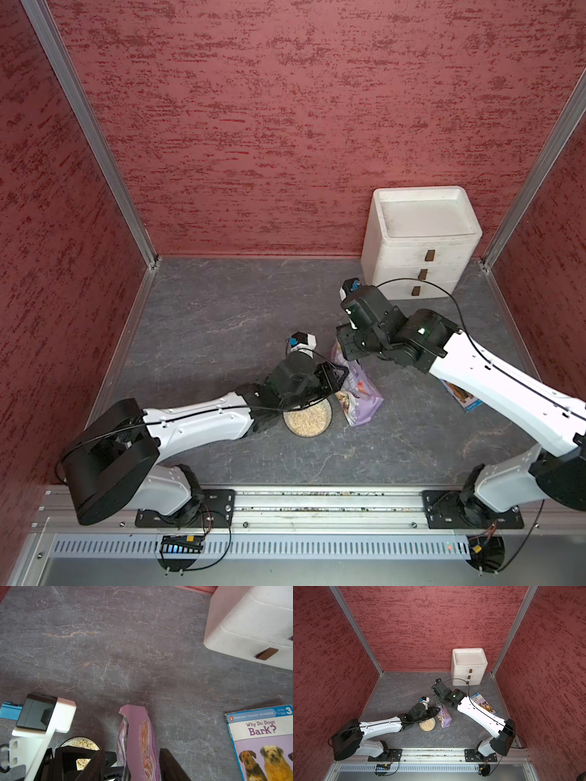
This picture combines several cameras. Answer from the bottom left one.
Q: What's the distance to the white three-drawer box near (258,619) from the camera position?
[1] 24.1 cm
[2] 2.3 cm
[3] 11.1 cm
[4] 5.1 cm
A: [1] 24.1 cm
Q: Q: lateral offset of the white three-drawer box near (258,619) from the end effector's fingertips.
[1] 25.4 cm right
[2] 25.4 cm left
A: [1] 25.4 cm right
Q: Tell me the sideways distance I'd have to cover to line up with the blue dog book near (267,750).
[1] 32.7 cm left
[2] 32.7 cm right
A: [2] 32.7 cm right
Q: How much more must the gripper move forward for its fingers to be level with the blue dog book near (267,750)?
[1] 26.2 cm
[2] 7.0 cm
[3] 13.6 cm
[4] 3.6 cm
A: [3] 13.6 cm
Q: In the picture from the camera on the wrist, what's the up/down difference between the white three-drawer box near (258,619) and the gripper's direction line?
[1] 9.4 cm down
[2] 9.4 cm up
A: [2] 9.4 cm up
